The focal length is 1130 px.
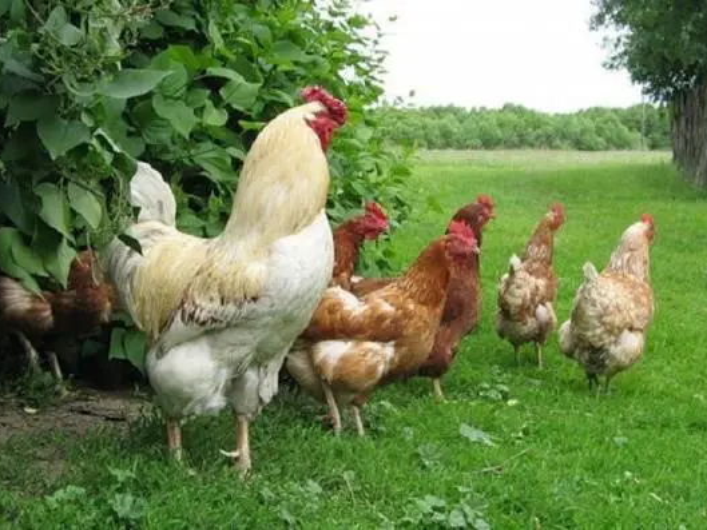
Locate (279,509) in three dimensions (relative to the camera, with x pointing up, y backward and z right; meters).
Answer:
(-0.89, -4.10, -0.27)

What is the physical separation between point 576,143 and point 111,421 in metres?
41.8

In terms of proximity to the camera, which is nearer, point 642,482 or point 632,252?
point 642,482

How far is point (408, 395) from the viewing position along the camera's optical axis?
672 centimetres

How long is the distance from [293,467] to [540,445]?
1.54 m

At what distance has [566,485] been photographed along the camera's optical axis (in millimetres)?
4904

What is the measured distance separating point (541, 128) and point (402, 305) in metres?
41.2

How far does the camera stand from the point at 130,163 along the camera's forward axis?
3.32 metres

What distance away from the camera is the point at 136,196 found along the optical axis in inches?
187

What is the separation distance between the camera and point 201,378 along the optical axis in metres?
4.38

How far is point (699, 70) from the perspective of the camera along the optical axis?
25349 millimetres

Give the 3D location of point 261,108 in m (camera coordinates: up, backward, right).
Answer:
(0.81, -5.84, -0.48)

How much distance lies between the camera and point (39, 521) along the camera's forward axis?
3.87m

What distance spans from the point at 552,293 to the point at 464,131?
36.4 m

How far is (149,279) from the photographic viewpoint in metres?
4.60

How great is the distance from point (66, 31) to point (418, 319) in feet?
10.1

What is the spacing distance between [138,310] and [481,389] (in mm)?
2877

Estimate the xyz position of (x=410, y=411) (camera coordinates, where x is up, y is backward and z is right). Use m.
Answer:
(-0.80, -6.19, 0.31)

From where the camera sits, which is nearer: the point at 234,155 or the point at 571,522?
the point at 571,522

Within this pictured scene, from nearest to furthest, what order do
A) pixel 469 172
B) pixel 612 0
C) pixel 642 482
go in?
pixel 642 482 < pixel 612 0 < pixel 469 172

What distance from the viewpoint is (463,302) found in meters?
6.71

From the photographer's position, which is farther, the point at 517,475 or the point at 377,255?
the point at 377,255

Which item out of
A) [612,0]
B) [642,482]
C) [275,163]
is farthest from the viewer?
[612,0]
